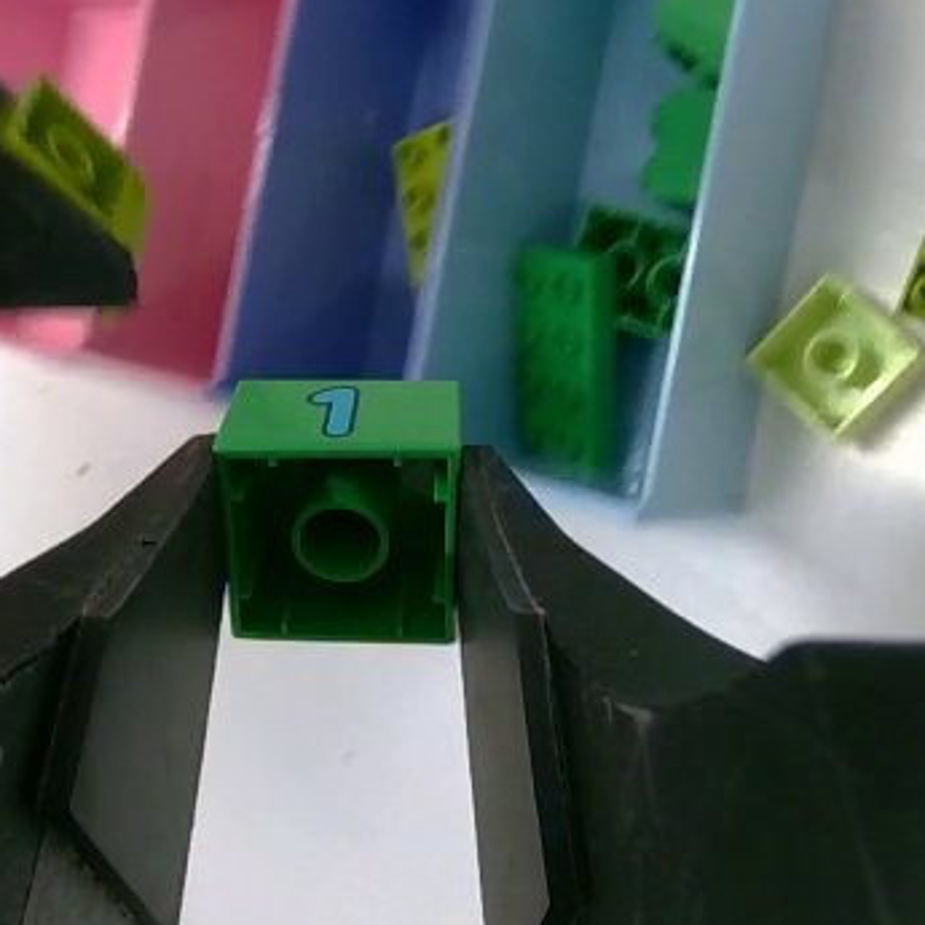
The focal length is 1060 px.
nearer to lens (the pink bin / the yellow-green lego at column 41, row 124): the yellow-green lego
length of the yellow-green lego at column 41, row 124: 42 mm
